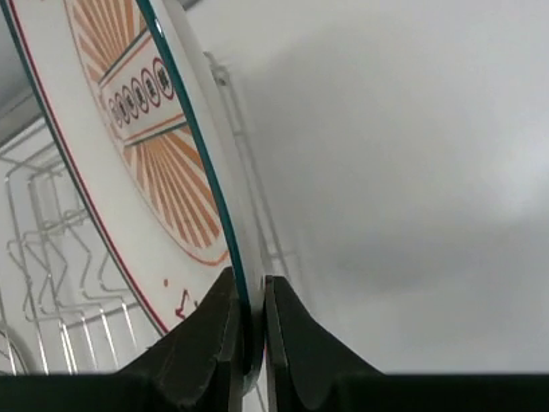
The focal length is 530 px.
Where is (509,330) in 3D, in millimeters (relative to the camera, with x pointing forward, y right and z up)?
(372, 165, -88)

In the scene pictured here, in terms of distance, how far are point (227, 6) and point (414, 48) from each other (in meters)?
0.186

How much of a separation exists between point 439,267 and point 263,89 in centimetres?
21.4

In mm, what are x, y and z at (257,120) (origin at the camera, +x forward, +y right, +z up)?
(474, -16, 77)

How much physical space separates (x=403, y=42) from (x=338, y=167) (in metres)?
0.109

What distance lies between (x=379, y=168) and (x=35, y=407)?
1.320 ft

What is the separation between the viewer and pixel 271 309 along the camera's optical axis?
11.5cm

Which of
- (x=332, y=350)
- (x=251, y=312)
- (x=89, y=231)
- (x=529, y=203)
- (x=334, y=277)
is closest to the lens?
(x=332, y=350)

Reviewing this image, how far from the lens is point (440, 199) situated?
1.303 feet

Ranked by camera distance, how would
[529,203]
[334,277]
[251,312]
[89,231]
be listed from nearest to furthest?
[251,312], [529,203], [334,277], [89,231]

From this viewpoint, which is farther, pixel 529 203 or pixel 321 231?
pixel 321 231

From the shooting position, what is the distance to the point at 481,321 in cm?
38.1

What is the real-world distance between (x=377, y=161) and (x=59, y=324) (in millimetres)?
394

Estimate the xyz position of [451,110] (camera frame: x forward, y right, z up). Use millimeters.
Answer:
(396, 132, 71)

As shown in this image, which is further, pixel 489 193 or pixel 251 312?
pixel 489 193

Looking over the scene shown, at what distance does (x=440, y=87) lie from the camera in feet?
1.315

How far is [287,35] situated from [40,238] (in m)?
0.357

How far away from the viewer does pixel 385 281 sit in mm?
414

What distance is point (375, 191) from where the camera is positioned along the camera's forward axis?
42.0 centimetres

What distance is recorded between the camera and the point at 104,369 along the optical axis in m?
0.547

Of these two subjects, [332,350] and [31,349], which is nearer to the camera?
[332,350]

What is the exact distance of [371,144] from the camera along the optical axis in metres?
0.424

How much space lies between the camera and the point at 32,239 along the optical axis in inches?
24.04
